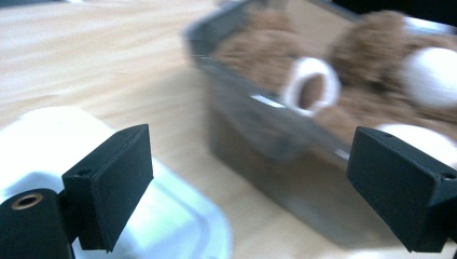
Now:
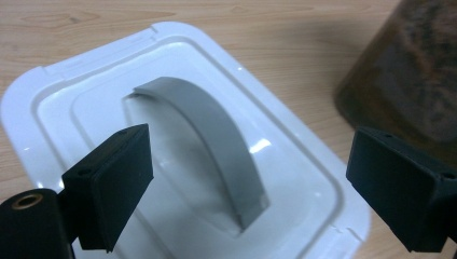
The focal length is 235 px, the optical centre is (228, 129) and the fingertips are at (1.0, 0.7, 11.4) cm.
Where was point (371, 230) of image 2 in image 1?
[232, 253]
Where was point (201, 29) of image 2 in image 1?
[77, 105]
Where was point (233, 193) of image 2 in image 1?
out of view
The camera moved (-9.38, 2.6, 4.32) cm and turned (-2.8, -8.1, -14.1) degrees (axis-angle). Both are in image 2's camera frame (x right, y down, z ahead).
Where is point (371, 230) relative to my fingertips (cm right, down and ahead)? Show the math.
Same point in image 1: (232, 253)
Lens distortion: small
Without the rotation = (232, 253) rotated by (2.8, 8.1, 14.1) degrees = (236, 240)
Disparity in x = 236 - 371 = -135 px
Pixels from centre = 236 - 228 = 8 px
Depth = (focal length * move right - pixels from centre * move ahead) / disparity = (235 * (-9.38) - 8 * 4.32) / (-135) = (-2204.3 - 34.56) / (-135) = -2238.86 / (-135) = 16.6 cm
Right of the camera = (x - centre x) * depth / focal length = (371 - 228) * 16.6 / 235 = 10.1 cm
Down from the camera = (y - centre y) * depth / focal length = (230 - 129) * 16.6 / 235 = 7.1 cm
From the fingertips = (right, down, depth) - fingertips = (10.1, 7.1, 16.6) - (1.0, 0.7, 11.4) = (9.1, 6.4, 5.2) cm
Between the fingers? no
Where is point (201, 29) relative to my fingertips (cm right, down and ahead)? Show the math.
Same point in image 1: (77, 105)
Lens distortion: small
Without the rotation = (77, 105) rotated by (2.8, 8.1, 14.1) degrees = (130, 66)
Disparity in x = 130 - 201 = -71 px
Pixels from centre = 130 - 228 = -98 px
Depth = (focal length * move right - pixels from centre * move ahead) / disparity = (235 * (-9.38) - (-98) * 4.32) / (-71) = (-2204.3 - (-423.36)) / (-71) = -1780.94 / (-71) = 25.1 cm
Right of the camera: about -3.0 cm
Down from the camera: about -10.8 cm
From the fingertips = (right, down, depth) - fingertips = (-3.0, -10.8, 25.1) - (1.0, 0.7, 11.4) = (-4.0, -11.5, 13.7) cm
Between the fingers? no
